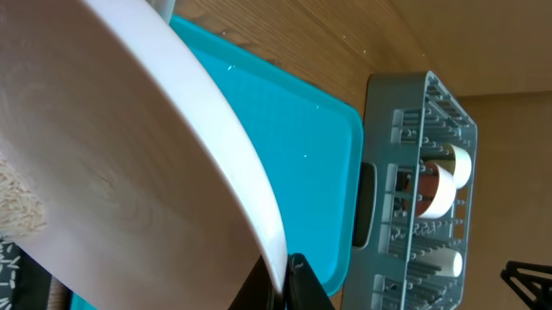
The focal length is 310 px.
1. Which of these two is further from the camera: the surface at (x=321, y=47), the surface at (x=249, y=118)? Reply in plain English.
The surface at (x=321, y=47).
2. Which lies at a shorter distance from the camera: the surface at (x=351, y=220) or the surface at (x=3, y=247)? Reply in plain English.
That's the surface at (x=3, y=247).
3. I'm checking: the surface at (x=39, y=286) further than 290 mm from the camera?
no
